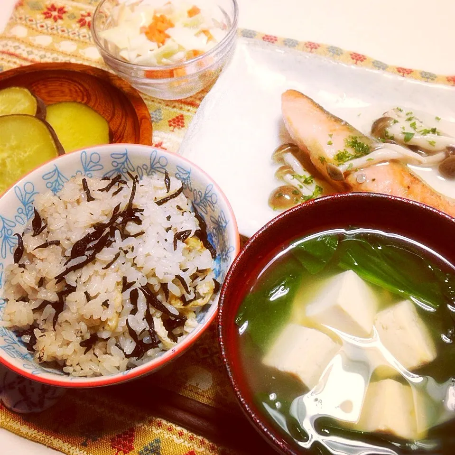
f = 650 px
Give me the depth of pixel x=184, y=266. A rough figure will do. 30 cm
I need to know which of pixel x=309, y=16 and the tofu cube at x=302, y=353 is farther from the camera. Pixel x=309, y=16
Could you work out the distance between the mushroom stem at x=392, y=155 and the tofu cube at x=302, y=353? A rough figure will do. 15 cm
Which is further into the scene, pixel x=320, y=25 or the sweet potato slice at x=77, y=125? Pixel x=320, y=25
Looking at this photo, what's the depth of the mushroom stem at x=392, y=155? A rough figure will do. 36 cm
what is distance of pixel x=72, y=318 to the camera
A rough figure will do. 29 cm
